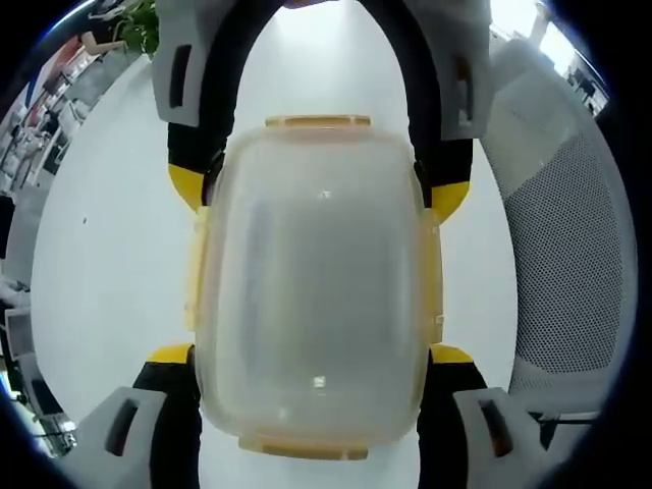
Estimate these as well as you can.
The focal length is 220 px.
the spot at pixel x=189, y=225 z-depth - 7.0 in.
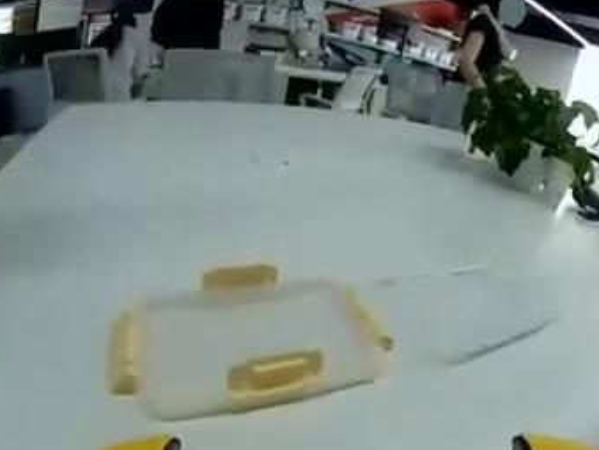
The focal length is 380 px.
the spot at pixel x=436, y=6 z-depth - 174.1 in.
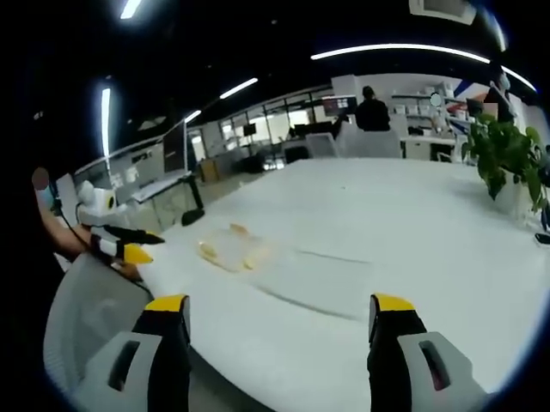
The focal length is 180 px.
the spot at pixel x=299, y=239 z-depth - 14.9 in.
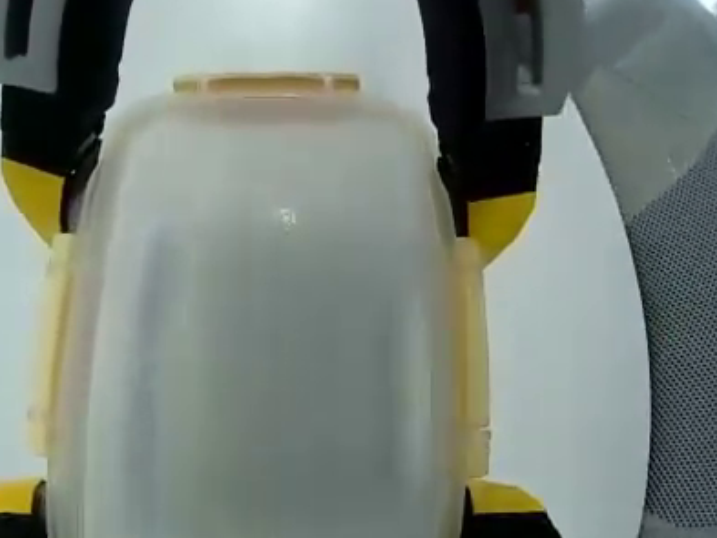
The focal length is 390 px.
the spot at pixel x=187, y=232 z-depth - 5.9 in.
